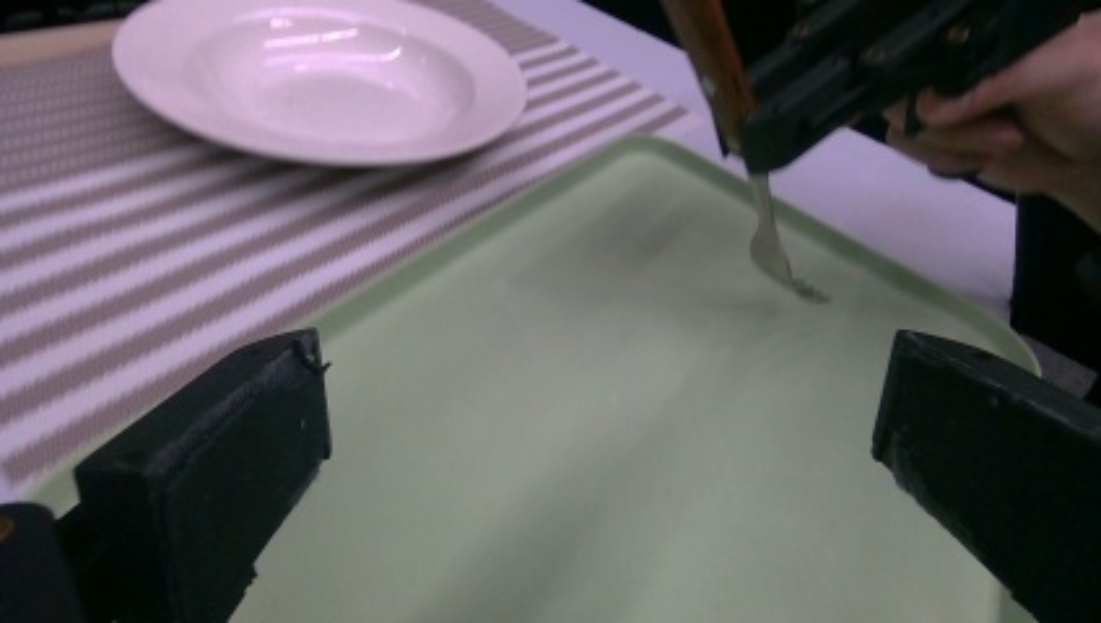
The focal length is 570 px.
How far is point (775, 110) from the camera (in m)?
0.184
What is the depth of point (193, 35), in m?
0.313
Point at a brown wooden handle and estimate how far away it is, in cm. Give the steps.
Position in the image: (720, 86)
Opposite edges: (696, 74), (739, 55)
Size in pixels = √((739 - 696)² + (74 - 55)²) = 47 px
Real size ≈ 1.5 cm
Distance = focal length × real size / size in pixels = 570 × 1.5 / 47 = 18.2 cm
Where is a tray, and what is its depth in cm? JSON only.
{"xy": [601, 465], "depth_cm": 21.1}
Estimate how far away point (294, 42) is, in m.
0.355
